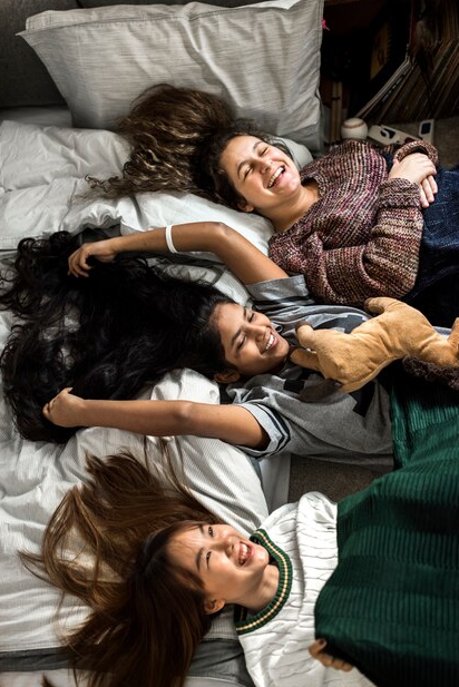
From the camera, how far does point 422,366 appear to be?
1.15 metres

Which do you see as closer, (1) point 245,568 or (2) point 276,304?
(1) point 245,568

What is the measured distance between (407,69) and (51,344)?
1274 mm

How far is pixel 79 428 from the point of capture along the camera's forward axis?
135 cm

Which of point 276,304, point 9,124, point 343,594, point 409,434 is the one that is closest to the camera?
point 343,594

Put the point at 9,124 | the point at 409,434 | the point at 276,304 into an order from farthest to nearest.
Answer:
1. the point at 9,124
2. the point at 276,304
3. the point at 409,434

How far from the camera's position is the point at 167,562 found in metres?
1.05

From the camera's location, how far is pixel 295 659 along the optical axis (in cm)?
108

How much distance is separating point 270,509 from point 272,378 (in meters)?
0.29

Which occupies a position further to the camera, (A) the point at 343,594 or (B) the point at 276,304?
(B) the point at 276,304

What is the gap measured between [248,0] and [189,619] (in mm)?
1522

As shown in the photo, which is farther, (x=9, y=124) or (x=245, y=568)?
(x=9, y=124)

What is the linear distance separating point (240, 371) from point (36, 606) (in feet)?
2.11

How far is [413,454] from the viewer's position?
1.10 metres

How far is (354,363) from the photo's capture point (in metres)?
1.13

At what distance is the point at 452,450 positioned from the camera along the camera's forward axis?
1.00m

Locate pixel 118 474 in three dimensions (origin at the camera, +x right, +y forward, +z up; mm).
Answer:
(-234, 1263, -278)

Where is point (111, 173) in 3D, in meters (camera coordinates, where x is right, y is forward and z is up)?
(-0.33, 1.69, 0.48)

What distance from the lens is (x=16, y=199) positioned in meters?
1.66

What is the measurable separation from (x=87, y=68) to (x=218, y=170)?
462 millimetres

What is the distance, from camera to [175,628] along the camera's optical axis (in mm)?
1075

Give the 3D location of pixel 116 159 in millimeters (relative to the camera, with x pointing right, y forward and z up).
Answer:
(-320, 1686, 519)

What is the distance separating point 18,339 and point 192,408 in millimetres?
536
